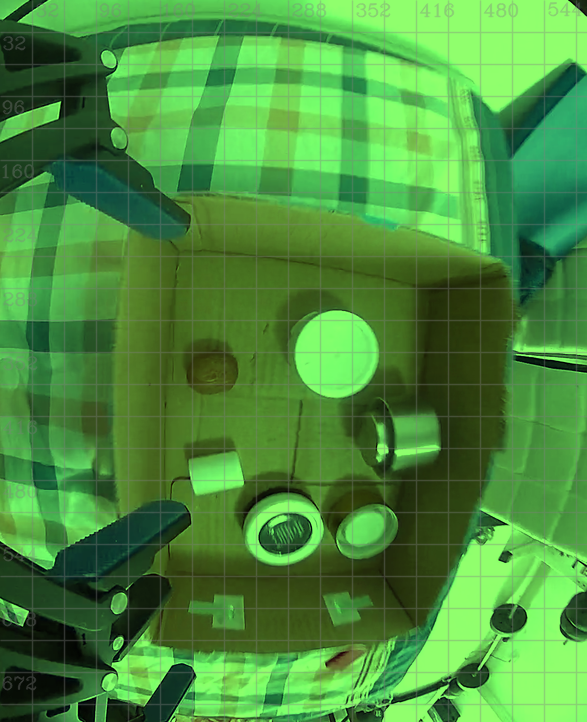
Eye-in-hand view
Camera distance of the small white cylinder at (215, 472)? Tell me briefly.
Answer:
Close to 25.5 cm.
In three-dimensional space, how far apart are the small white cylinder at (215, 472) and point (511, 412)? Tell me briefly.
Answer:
About 70.3 cm.
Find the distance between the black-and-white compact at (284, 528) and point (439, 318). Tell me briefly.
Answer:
~23.9 cm
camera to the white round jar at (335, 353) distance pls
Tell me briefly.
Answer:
I'd estimate 24.8 cm.
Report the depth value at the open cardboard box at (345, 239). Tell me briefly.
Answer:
Looks like 20.5 cm.
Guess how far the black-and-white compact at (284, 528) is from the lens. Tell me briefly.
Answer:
26.4 cm or so.
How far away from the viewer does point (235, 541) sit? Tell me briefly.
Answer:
Somewhere near 28.8 cm.
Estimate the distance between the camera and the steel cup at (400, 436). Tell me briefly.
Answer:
It's 24.2 cm away.
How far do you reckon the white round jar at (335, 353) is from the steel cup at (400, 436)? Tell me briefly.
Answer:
Close to 8.4 cm.
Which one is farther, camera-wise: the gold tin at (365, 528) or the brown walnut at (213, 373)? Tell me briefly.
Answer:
I think the gold tin.
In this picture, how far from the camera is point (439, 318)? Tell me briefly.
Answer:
Roughly 28.3 cm.
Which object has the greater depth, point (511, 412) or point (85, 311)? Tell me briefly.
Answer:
Point (511, 412) is more distant.
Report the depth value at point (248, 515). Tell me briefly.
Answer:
Approximately 26.5 cm.
